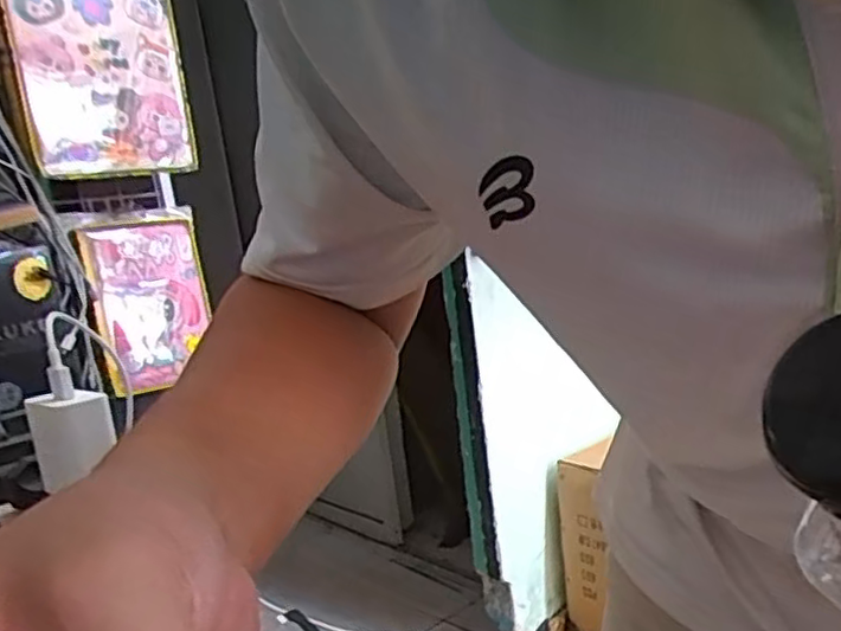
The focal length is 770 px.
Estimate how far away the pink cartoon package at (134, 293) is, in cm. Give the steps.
Opposite edges: (130, 215), (166, 389)
True span ≈ 24.1 cm
Span in the image = sqrt((166 - 130)^2 + (389 - 215)^2) = 178 px
Depth = focal length * true span / span in the image = 770 * 24.1 / 178 = 104.3 cm
